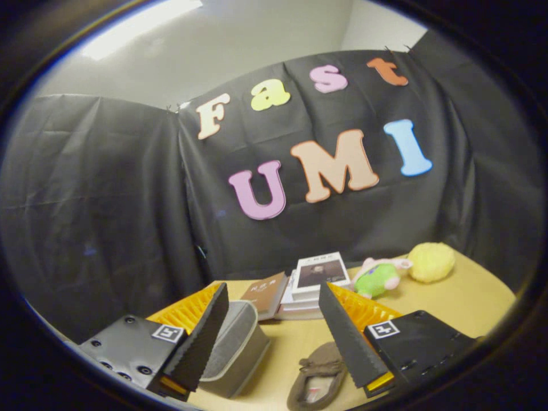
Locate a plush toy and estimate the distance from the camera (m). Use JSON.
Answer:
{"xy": [379, 277], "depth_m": 0.424}

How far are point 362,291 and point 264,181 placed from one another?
701 millimetres

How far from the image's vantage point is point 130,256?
662 mm

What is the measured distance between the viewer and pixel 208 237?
101.9 centimetres

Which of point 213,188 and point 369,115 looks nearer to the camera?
point 369,115

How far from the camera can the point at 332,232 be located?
82.5cm

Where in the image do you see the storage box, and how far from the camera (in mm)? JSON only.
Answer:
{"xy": [237, 349], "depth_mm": 236}

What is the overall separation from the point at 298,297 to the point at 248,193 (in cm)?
64.8

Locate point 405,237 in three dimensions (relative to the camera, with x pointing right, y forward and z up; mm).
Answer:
(599, 693, -162)

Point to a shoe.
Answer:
(318, 377)

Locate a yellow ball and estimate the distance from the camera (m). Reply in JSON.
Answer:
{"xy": [430, 261], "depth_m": 0.386}

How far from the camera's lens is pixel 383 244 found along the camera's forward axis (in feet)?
2.417

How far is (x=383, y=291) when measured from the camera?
1.364ft

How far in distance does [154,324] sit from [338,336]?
105 mm

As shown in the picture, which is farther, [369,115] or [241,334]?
[369,115]

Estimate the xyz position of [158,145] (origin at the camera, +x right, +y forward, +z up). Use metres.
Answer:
(-0.719, 0.959, 0.436)

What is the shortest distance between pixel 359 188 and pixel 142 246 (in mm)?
1080

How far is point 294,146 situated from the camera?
84.8 cm

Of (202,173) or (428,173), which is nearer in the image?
(428,173)

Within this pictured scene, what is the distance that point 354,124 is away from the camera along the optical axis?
0.741 m

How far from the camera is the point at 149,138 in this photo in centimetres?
89.9
